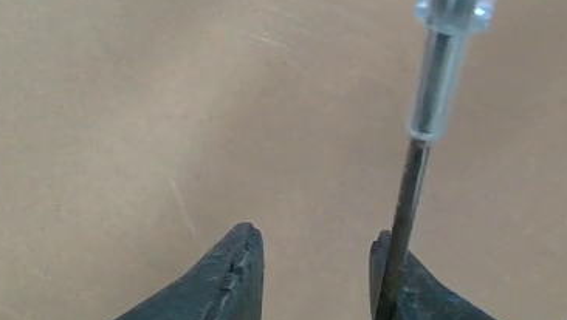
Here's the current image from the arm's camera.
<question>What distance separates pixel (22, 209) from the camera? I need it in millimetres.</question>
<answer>Roughly 234 millimetres from the viewpoint.</answer>
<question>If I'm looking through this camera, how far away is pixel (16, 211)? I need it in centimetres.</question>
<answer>Looks like 23.3 centimetres.</answer>
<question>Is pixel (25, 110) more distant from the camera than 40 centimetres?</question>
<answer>no</answer>
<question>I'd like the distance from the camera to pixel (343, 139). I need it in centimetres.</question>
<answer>25.7 centimetres.</answer>
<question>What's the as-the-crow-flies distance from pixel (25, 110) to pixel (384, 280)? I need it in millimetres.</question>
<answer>Just about 170 millimetres.</answer>
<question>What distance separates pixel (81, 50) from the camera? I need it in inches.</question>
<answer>About 9.6 inches from the camera.</answer>
